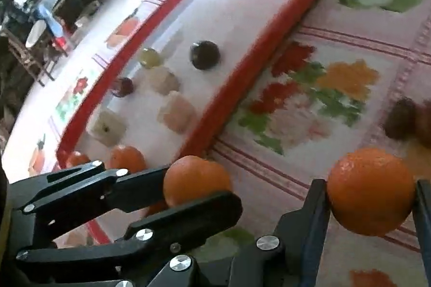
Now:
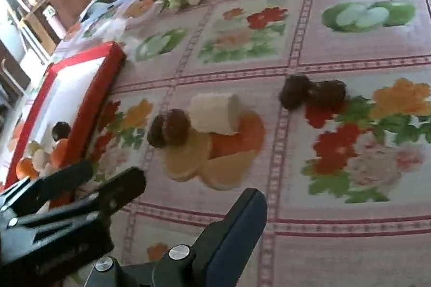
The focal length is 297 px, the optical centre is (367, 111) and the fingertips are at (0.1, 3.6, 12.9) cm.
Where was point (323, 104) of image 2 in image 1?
out of view
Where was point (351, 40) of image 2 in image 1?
out of view
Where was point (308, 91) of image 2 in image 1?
out of view
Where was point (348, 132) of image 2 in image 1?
out of view
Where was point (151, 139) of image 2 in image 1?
[390, 126]
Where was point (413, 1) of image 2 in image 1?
out of view
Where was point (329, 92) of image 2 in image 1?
out of view
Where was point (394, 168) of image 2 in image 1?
out of view
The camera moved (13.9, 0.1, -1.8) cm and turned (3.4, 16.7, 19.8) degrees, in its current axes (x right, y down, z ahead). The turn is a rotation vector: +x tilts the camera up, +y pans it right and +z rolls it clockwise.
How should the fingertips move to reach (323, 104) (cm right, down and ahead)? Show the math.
In image 1: out of view, so can't triangulate
Depth ≈ 20.3 cm
Right of the camera = (x − centre x) × depth ÷ focal length = (323 − 367) × 20.3 ÷ 297 = -3.0 cm
Down from the camera = (y − centre y) × depth ÷ focal length = (104 − 111) × 20.3 ÷ 297 = -0.5 cm
From the fingertips = (right, down, depth) − fingertips = (-3.0, -0.5, 20.3) − (0.1, 3.6, 12.9) = (-3.1, -4.1, 7.4) cm
If I closed now, would that point be between the fingertips? no
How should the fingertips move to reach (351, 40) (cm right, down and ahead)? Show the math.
In image 1: out of view, so can't triangulate
Depth ≈ 24.3 cm
Right of the camera ≈ -1.3 cm
Down from the camera ≈ -6.0 cm
From the fingertips = (right, down, depth) − fingertips = (-1.3, -6.0, 24.3) − (0.1, 3.6, 12.9) = (-1.4, -9.6, 11.4) cm
If I closed now, would that point be between the fingertips? no
